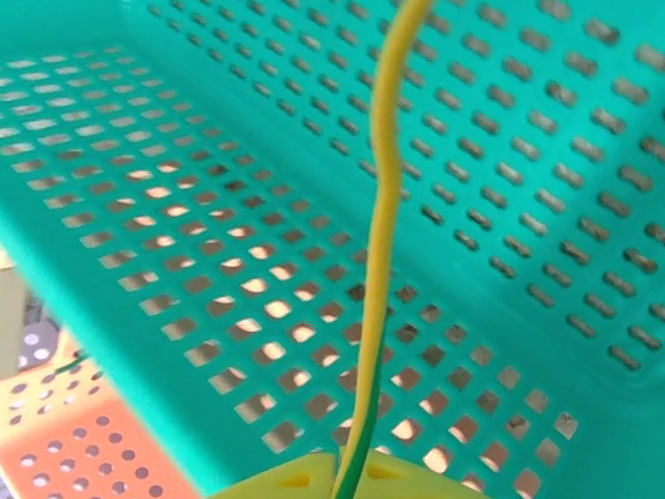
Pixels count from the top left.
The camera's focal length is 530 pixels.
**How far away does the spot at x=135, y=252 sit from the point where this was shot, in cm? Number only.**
16.2

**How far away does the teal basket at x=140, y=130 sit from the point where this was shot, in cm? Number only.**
20.7

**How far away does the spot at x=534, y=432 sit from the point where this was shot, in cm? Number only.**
15.1

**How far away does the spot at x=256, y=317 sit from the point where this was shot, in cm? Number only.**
15.4

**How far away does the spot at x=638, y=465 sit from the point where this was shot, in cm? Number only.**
14.1

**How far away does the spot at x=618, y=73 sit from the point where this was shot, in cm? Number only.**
14.3

